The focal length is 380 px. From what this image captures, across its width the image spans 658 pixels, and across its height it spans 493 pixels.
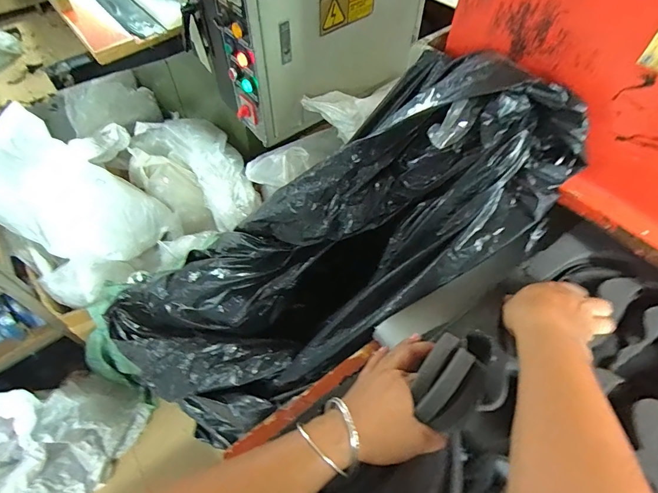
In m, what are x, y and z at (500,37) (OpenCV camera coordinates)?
(0.198, -0.244, 0.461)

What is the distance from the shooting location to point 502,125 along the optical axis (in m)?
0.430

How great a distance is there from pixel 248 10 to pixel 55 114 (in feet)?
5.888

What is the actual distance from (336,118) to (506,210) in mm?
538

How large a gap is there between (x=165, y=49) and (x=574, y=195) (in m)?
1.076

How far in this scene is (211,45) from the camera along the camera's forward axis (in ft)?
3.212

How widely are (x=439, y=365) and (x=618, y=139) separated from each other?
11.99 inches

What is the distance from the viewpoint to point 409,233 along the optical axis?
1.727 feet

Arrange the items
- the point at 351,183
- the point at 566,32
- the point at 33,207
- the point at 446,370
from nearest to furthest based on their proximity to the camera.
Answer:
the point at 446,370, the point at 566,32, the point at 351,183, the point at 33,207

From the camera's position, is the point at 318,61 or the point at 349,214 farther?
the point at 318,61

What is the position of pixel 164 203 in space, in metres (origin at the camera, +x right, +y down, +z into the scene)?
(-0.567, -0.150, 1.272)

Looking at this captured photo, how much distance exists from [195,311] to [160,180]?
67.9cm

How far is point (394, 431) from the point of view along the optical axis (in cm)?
35.2

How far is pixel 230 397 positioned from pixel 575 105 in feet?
2.211

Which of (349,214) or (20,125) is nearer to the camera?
(349,214)

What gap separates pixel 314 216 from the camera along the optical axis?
0.575 m

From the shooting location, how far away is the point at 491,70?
16.82 inches

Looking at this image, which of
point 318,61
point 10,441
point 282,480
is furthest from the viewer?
point 10,441

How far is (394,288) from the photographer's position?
53.2 centimetres

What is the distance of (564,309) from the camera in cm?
38.4

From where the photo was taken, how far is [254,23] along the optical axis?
731 mm

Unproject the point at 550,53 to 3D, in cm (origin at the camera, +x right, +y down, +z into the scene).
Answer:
(23.9, -21.0, 43.3)

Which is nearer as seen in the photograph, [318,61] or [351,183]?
[351,183]
